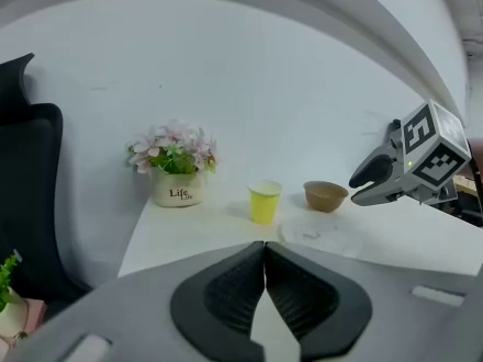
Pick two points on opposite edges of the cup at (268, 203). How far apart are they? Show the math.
Actual size ≈ 5.9 cm
Edge pixels: (249, 203), (279, 203)
Apparent size = 279 - 249 = 30 px
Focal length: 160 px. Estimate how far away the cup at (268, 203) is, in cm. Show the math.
Distance = focal length * actual size / apparent size = 160 * 5.9 / 30 = 31.5 cm
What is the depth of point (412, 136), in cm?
17.0
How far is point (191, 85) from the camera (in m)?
0.406
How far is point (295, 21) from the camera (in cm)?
47.6
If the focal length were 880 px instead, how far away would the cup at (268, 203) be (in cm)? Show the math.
Distance = focal length * actual size / apparent size = 880 * 5.9 / 30 = 173.1 cm
